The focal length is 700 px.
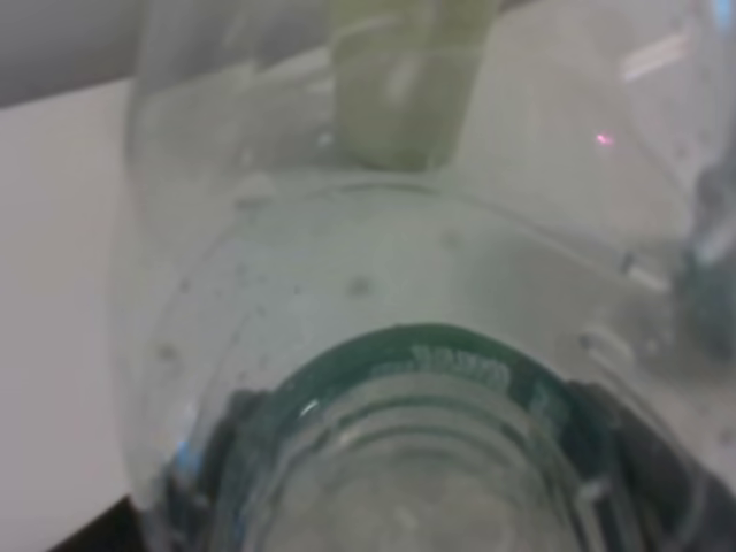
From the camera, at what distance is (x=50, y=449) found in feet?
0.490

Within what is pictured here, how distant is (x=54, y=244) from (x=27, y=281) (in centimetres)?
1.5

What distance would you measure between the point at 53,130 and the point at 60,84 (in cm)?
8.8

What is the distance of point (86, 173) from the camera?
22.1 centimetres

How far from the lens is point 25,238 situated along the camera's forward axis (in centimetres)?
19.5

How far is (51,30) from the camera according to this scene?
296 mm

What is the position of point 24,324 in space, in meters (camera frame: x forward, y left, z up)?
(0.173, 0.084, -0.013)

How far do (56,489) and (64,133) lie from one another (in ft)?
0.446

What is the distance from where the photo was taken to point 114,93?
0.864 feet

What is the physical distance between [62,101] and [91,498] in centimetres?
16.2

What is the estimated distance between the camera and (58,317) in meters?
0.176

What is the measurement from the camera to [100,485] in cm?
14.5

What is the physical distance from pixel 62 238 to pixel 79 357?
44mm

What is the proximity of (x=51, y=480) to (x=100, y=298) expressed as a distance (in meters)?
0.053

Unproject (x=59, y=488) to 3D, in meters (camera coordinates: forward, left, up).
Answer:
(0.143, 0.062, -0.044)

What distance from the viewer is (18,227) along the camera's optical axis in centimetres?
19.9

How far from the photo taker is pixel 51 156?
0.226 metres

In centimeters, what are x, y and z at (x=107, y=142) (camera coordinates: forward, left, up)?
(23.7, 8.7, 4.3)
